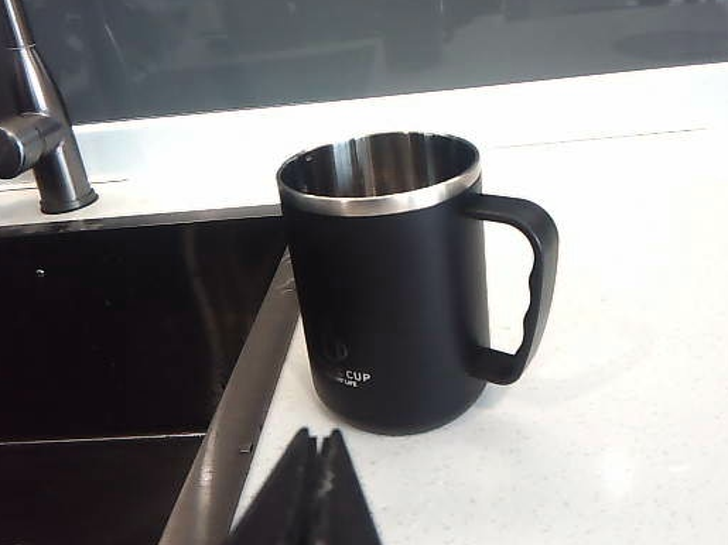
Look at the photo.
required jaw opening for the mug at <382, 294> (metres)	0.106
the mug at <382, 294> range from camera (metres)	0.241
